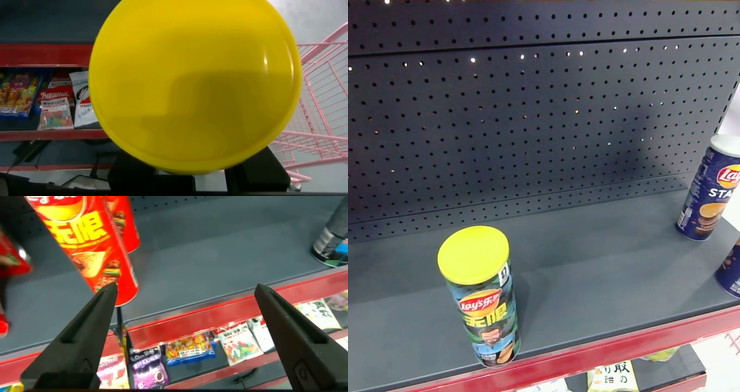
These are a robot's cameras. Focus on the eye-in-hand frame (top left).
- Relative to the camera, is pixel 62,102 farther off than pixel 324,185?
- no
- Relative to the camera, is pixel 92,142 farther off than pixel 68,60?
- yes
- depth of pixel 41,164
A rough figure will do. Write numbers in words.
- ninety-eight centimetres
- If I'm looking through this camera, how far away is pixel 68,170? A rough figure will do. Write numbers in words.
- one hundred three centimetres
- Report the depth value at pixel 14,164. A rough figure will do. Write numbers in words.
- ninety-five centimetres
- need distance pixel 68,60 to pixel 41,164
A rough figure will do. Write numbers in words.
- ninety-six centimetres
